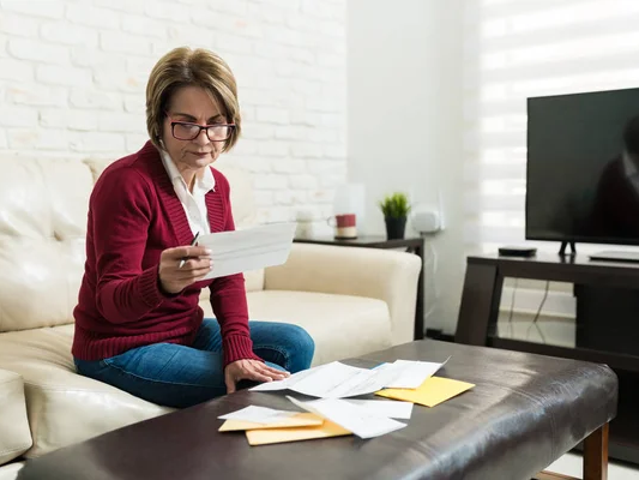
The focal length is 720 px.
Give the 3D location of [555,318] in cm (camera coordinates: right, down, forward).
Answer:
(88, 29, 270)

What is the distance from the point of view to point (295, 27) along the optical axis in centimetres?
328

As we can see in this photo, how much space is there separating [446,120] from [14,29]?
1.81 meters

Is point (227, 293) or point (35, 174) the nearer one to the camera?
point (227, 293)

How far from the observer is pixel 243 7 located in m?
3.05

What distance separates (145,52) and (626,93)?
1.69 m

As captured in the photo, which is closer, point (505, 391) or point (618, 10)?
point (505, 391)

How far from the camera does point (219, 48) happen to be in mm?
2955

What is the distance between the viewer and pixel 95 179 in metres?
2.24

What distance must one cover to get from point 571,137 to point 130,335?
1711 millimetres

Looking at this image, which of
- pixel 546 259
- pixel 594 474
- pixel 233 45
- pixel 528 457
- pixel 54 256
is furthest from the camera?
pixel 233 45

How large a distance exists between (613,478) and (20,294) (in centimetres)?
165

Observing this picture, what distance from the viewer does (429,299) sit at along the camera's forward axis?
3.41 m

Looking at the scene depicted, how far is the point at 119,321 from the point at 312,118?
6.98 feet

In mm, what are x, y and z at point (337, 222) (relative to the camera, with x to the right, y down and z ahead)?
(77, -75, 3115)

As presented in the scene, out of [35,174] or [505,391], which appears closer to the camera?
[505,391]

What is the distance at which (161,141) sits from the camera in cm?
155

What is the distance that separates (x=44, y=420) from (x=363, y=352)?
1.12 metres

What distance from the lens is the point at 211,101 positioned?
1.50 m

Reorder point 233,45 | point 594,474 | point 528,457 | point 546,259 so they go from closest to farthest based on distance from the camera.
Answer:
1. point 528,457
2. point 594,474
3. point 546,259
4. point 233,45

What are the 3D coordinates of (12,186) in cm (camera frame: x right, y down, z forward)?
(-86, -15, 202)

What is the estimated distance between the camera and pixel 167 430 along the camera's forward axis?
3.65 ft

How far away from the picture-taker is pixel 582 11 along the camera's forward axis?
283 cm
